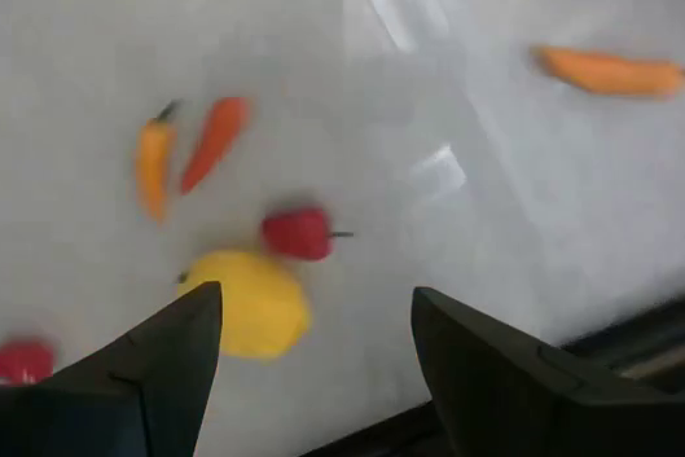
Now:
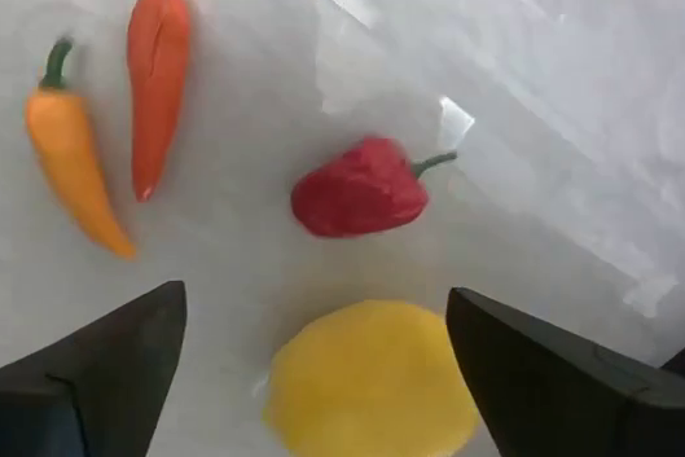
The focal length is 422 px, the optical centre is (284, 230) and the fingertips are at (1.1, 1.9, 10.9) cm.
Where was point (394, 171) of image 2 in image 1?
[316, 234]
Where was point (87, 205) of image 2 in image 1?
[151, 187]
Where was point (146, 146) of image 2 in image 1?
[196, 171]
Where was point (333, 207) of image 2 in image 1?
[280, 239]
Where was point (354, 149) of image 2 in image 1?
[301, 213]
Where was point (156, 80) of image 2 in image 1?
[213, 143]
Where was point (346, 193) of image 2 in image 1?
[289, 236]
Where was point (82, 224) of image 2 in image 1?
[143, 195]
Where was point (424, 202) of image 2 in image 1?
[326, 254]
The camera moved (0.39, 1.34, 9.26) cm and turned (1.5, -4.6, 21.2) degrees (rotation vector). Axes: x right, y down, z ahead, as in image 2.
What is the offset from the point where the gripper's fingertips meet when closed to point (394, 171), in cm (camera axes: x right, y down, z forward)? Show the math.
Same point in image 1: (316, 234)
Lens distortion: small
Corrected for the turn = (316, 234) rotated by (-1.5, 4.6, -21.2) degrees = (351, 227)
Parallax in y = 227 - 171 = 56 px
Pixels from centre = 227 - 230 = -3 px
Depth = (focal length * move down - pixels from centre * move ahead) / parallax = (422 * 1.34 - (-3) * 9.26) / 56 = (565.48 - (-27.78)) / 56 = 593.26 / 56 = 10.6 cm
Right of the camera = (x - centre x) * depth / focal length = (394 - 284) * 10.6 / 422 = 2.8 cm
Down from the camera = (y - centre y) * depth / focal length = (171 - 230) * 10.6 / 422 = -1.5 cm
Offset = (right, down, depth) - fingertips = (2.8, -1.5, 10.6) - (1.1, 1.9, 10.9) = (1.7, -3.4, -0.3) cm
Between the fingers? no
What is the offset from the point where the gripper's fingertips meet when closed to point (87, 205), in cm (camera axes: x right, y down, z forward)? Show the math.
Same point in image 1: (151, 187)
Lens distortion: small
Corrected for the turn = (151, 187) rotated by (-1.5, 4.6, -21.2) degrees = (182, 242)
Parallax in x = 182 - 87 = 95 px
Pixels from centre = 182 - 284 = -102 px
Depth = (focal length * move right - pixels from centre * move ahead) / parallax = (422 * 0.39 - (-102) * 9.26) / 95 = (164.58 - (-944.52)) / 95 = 1109.1 / 95 = 11.7 cm
Right of the camera = (x - centre x) * depth / focal length = (87 - 284) * 11.7 / 422 = -5.5 cm
Down from the camera = (y - centre y) * depth / focal length = (205 - 230) * 11.7 / 422 = -0.7 cm
Offset = (right, down, depth) - fingertips = (-5.5, -0.7, 11.7) - (1.1, 1.9, 10.9) = (-6.6, -2.6, 0.8) cm
Between the fingers? no
